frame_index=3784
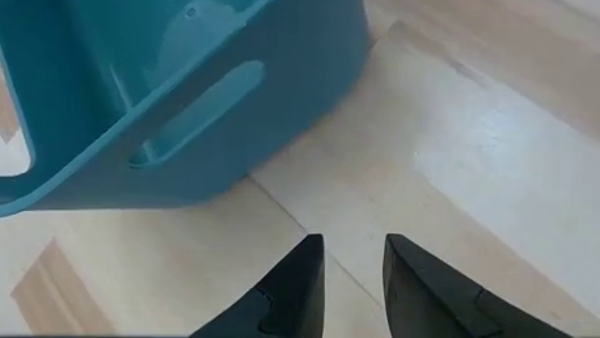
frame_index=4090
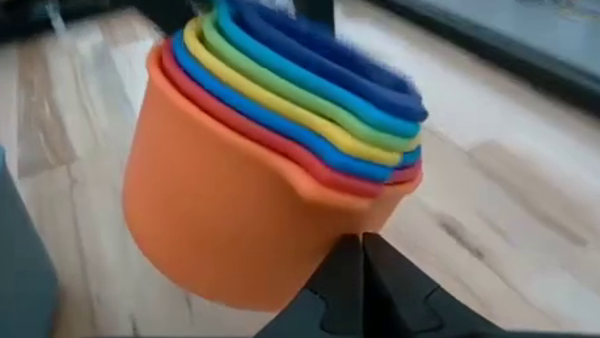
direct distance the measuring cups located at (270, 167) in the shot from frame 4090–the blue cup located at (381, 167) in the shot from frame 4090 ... 3 cm.
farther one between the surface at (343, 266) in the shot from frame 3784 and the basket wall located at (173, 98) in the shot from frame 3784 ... The surface at (343, 266) in the shot from frame 3784.
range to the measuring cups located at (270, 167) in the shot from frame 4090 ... 10 cm.
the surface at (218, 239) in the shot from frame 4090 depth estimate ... 11 cm.
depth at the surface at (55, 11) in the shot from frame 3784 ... 24 cm.
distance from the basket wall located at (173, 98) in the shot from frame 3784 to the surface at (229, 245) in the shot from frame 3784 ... 8 cm.
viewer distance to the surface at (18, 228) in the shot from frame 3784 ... 23 cm.
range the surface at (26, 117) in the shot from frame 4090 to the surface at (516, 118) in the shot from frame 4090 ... 38 cm.
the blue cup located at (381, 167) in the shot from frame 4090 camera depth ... 11 cm.
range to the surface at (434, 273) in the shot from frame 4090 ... 20 cm.
